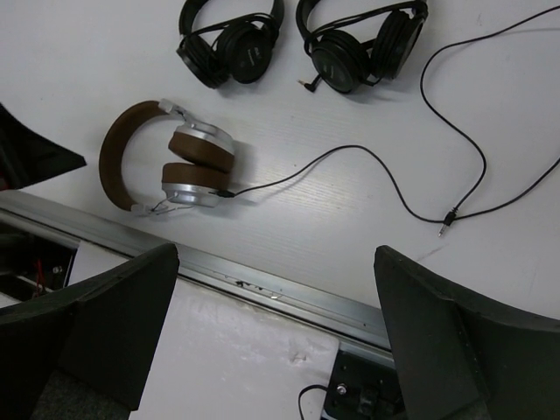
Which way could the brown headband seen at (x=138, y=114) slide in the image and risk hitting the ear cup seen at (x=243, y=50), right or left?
Right
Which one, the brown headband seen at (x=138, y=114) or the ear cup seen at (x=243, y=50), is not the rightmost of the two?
The brown headband
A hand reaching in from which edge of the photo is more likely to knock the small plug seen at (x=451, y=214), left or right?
Right
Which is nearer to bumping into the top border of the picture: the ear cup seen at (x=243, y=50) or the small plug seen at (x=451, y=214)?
The ear cup
